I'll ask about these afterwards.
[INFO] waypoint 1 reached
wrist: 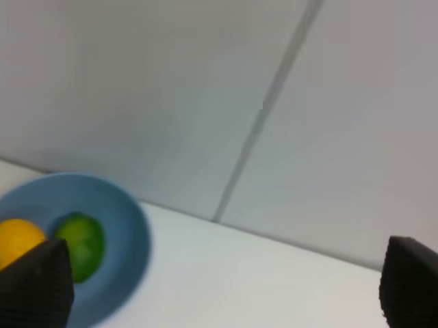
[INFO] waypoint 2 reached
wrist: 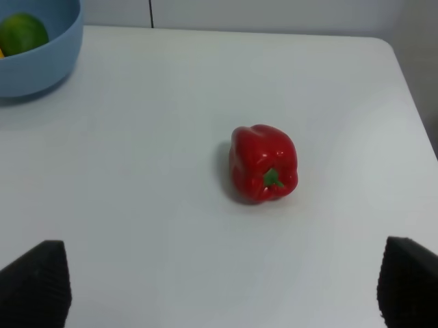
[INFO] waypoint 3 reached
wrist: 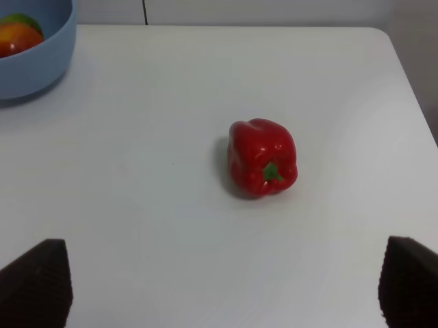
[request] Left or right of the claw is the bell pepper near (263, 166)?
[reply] Right.
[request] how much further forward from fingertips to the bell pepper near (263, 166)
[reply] 294 mm.
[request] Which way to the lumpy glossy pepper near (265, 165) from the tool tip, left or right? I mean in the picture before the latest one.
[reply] Right.
